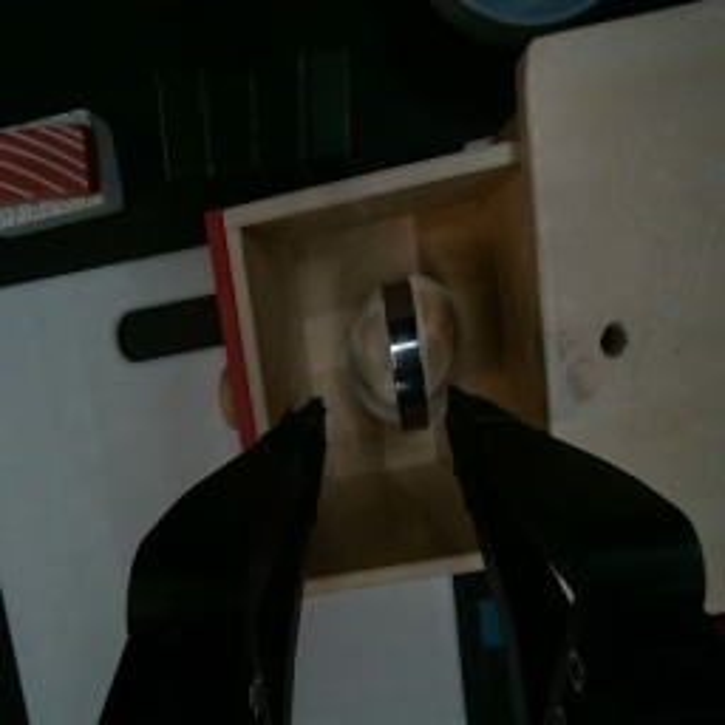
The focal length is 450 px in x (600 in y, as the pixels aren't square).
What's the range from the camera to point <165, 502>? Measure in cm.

The depth is 25.1cm.

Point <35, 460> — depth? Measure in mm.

Roughly 250mm.

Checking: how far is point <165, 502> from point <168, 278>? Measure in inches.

Somewhere around 3.7in.

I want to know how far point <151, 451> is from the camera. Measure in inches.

Close to 9.8in.

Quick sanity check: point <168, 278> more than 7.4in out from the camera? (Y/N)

Y.

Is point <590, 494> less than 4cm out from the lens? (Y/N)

N.

